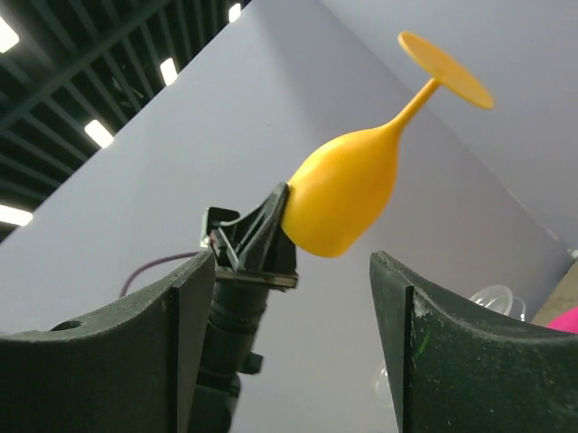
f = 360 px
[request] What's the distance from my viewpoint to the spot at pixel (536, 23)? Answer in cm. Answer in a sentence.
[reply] The estimated depth of the spot at pixel (536, 23) from the camera is 50.6 centimetres.
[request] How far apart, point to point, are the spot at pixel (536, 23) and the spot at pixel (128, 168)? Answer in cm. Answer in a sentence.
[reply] The estimated distance from the spot at pixel (128, 168) to the spot at pixel (536, 23) is 74.4 centimetres.
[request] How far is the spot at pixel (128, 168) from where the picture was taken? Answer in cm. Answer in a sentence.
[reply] Relative to the camera, the spot at pixel (128, 168) sits at a depth of 72.1 centimetres.
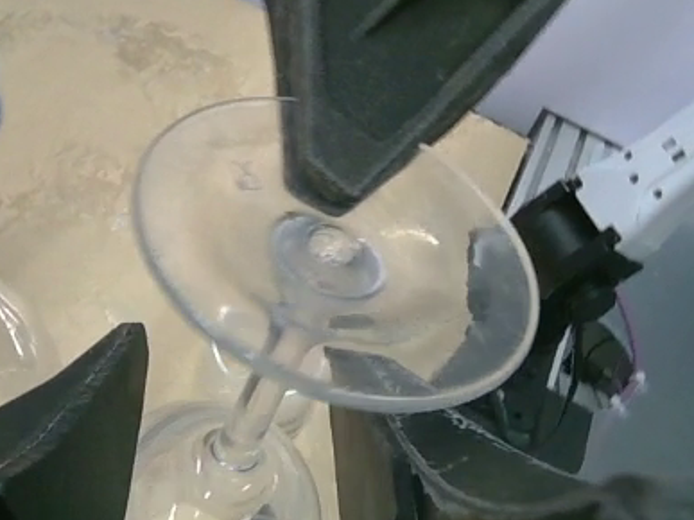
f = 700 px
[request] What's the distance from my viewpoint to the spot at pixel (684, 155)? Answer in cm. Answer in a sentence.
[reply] The estimated depth of the spot at pixel (684, 155) from the camera is 46.1 centimetres.
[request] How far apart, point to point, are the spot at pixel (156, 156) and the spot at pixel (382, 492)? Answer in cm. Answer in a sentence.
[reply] The estimated distance from the spot at pixel (382, 492) to the spot at pixel (156, 156) is 6.0 centimetres.
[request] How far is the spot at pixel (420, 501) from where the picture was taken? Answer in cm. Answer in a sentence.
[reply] Relative to the camera, the spot at pixel (420, 501) sits at a depth of 6.7 centimetres.
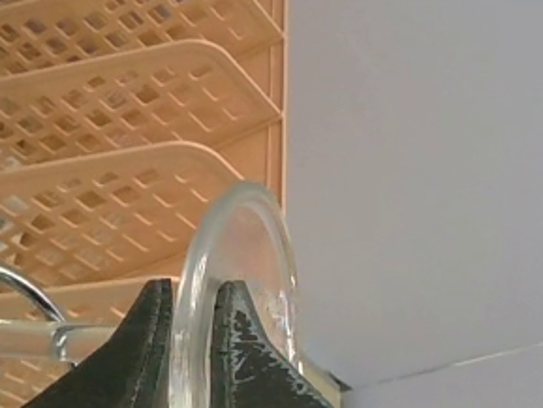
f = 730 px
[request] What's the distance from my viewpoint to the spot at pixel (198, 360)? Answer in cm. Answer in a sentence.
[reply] The estimated depth of the spot at pixel (198, 360) from the camera is 11.8 centimetres.
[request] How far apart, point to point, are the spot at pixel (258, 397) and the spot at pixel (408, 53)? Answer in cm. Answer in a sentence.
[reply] The estimated distance from the spot at pixel (408, 53) to the spot at pixel (258, 397) is 57.9 centimetres.
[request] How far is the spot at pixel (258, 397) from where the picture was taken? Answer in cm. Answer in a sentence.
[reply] Relative to the camera, the spot at pixel (258, 397) sits at a depth of 8.7 centimetres.
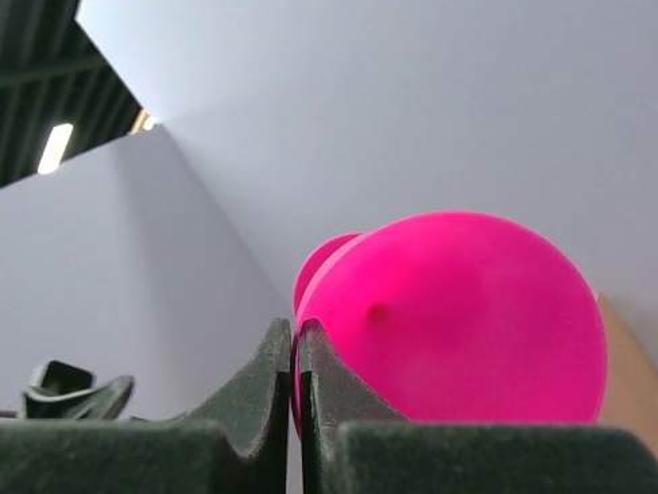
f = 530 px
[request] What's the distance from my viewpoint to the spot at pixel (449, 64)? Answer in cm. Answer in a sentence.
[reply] The estimated depth of the spot at pixel (449, 64) from the camera is 67.8 centimetres.
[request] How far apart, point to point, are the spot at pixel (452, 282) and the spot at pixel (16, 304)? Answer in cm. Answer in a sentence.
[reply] The estimated distance from the spot at pixel (16, 304) to the spot at pixel (452, 282) is 83.8 centimetres.
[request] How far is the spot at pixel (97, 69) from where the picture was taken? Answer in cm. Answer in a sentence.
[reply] Relative to the camera, the spot at pixel (97, 69) sits at a depth of 268.7 centimetres.
